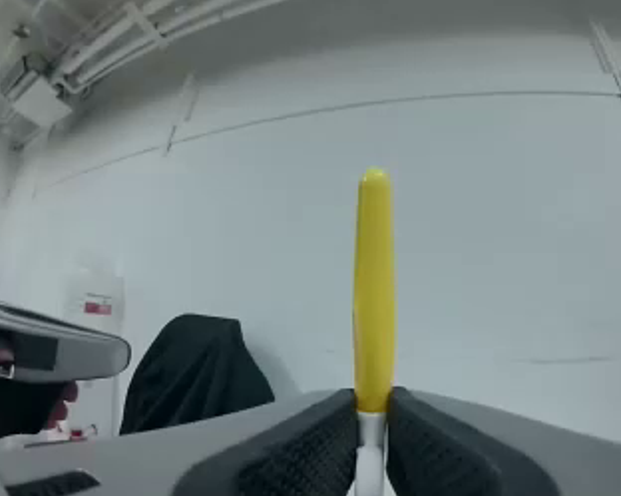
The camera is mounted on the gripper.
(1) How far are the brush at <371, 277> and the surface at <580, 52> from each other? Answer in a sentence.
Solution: The surface at <580, 52> lies at a distance from the brush at <371, 277> of about 1842 millimeters.
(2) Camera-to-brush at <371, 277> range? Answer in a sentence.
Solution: Measured from the camera, the brush at <371, 277> is 98 millimeters away.
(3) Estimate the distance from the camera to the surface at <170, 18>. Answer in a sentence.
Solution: The depth of the surface at <170, 18> is 1650 millimeters.
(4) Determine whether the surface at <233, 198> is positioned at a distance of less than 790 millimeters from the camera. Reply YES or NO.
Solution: NO
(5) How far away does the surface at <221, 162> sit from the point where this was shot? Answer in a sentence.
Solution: The z-distance from the camera to the surface at <221, 162> is 1656 millimeters.
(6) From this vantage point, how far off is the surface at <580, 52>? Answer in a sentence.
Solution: The image puts the surface at <580, 52> at a depth of 952 millimeters.
